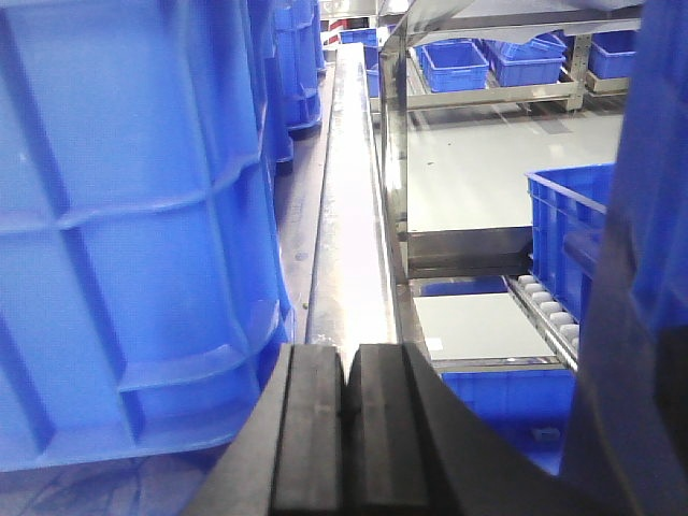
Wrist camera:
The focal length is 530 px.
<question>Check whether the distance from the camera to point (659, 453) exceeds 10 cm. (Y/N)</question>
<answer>Y</answer>
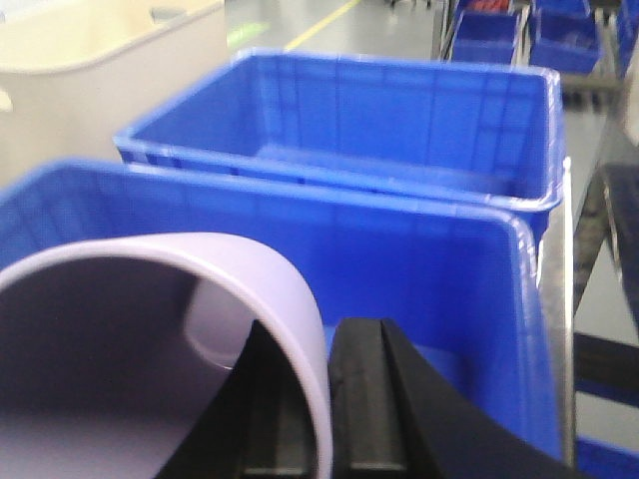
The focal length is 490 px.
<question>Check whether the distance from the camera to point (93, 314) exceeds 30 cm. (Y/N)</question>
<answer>N</answer>
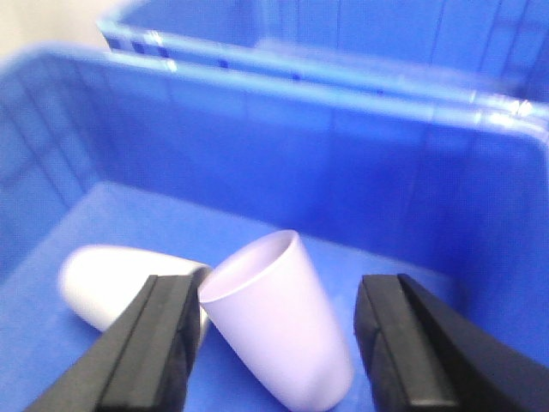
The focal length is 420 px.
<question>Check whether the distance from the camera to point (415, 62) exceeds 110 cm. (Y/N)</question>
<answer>N</answer>
